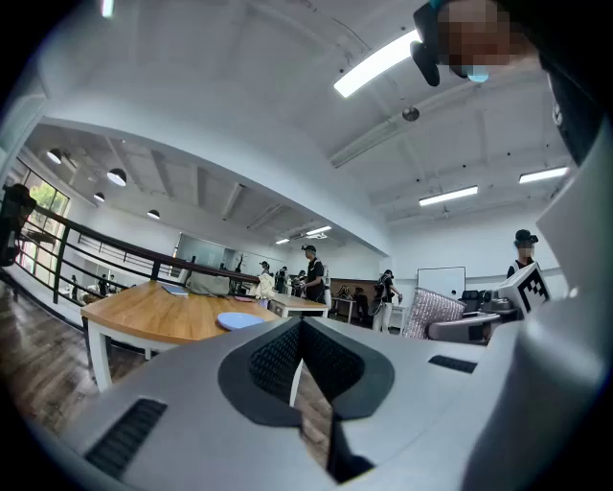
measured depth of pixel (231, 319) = 0.63 m
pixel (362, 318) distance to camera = 3.80 m
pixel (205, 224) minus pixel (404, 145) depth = 3.30 m
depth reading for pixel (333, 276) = 5.36 m
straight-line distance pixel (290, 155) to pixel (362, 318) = 4.43 m
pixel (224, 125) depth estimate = 1.48 m
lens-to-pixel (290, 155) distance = 2.14 m
